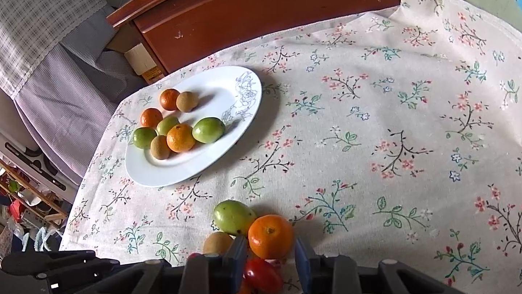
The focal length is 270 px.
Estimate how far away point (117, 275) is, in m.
0.076
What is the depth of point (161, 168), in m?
0.302
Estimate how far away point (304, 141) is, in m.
0.258
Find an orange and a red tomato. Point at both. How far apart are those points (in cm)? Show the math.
Orange: pixel (271, 236), depth ≈ 18.7 cm
Red tomato: pixel (263, 275), depth ≈ 17.9 cm
Gap in the image plane ≈ 2.7 cm
Depth gap = 18.7 − 17.9 = 0.8 cm
Total distance = √(gap in the image plane² + depth gap²) = √(2.7² + 0.8²) = 2.8 cm
